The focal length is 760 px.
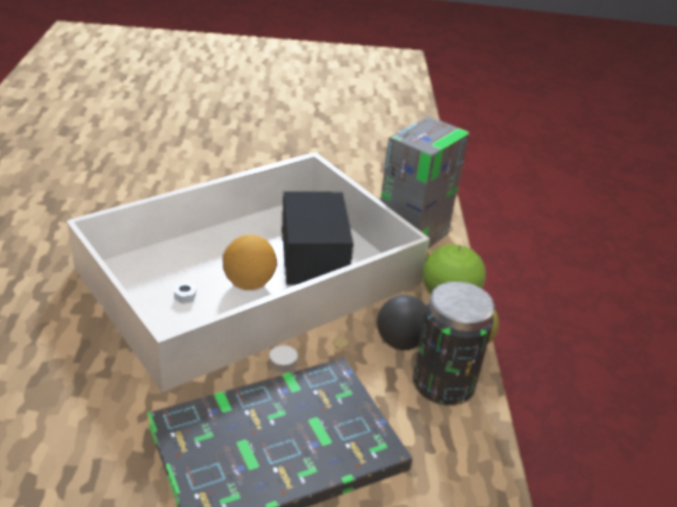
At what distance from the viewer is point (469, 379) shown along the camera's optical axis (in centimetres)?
82.4

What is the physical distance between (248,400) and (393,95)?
0.88m

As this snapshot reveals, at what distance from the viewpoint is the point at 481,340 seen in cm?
79.4

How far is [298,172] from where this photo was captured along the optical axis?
3.737 ft

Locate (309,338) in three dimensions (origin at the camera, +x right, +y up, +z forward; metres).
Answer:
(-0.035, -0.104, 0.921)

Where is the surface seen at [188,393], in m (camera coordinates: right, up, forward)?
(-0.165, -0.154, 0.833)

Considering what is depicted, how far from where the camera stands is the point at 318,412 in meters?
0.80

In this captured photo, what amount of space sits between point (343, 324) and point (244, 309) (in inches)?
6.15

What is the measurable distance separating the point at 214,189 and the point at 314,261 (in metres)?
0.19

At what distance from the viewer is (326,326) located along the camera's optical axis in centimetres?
94.2

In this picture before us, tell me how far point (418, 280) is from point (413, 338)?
0.15m

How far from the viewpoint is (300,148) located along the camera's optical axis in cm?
131.1

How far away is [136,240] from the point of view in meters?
1.02

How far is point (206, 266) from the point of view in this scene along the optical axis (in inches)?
40.00

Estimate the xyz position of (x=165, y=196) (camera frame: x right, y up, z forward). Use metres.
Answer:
(-0.231, 0.077, 1.014)

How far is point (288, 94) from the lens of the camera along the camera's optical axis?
1488mm
